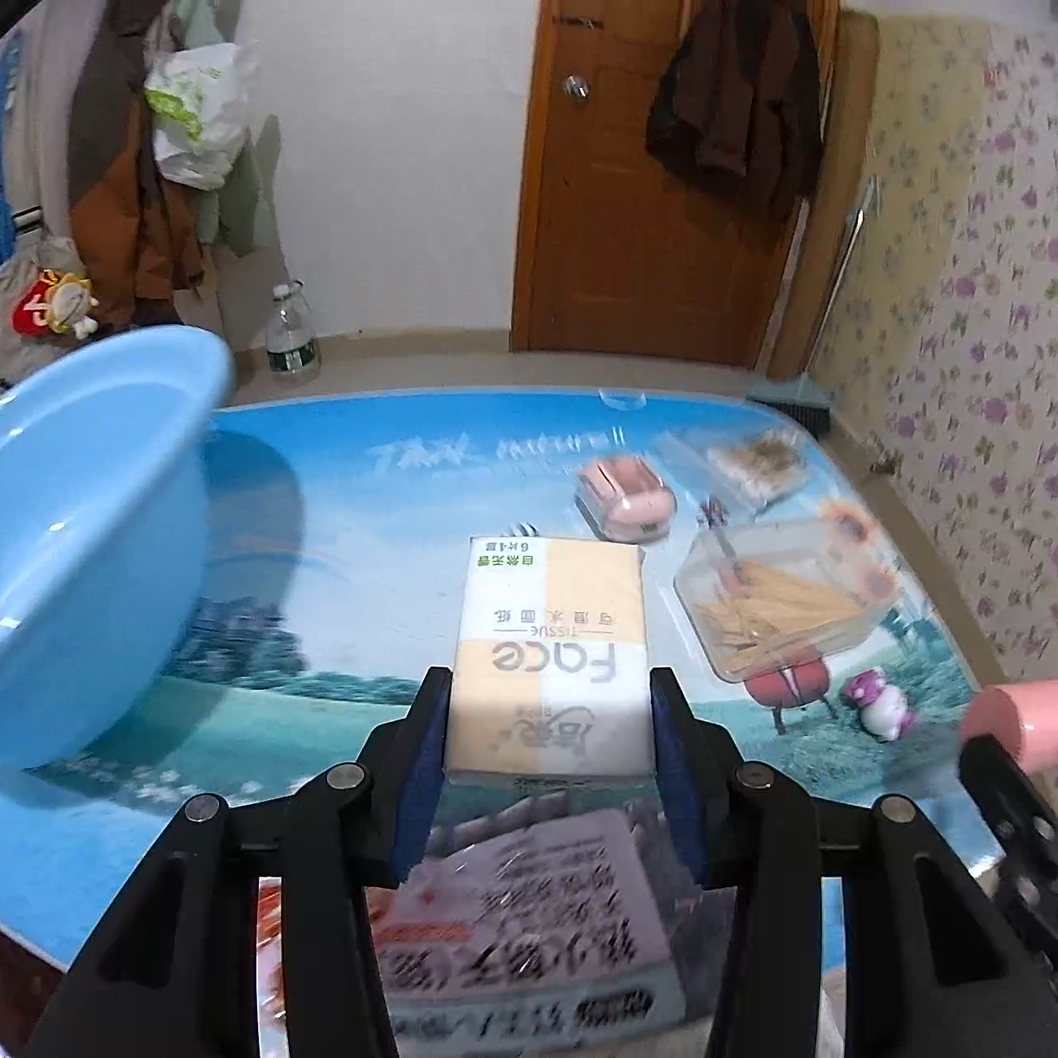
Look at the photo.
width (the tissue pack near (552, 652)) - 1.7 inches
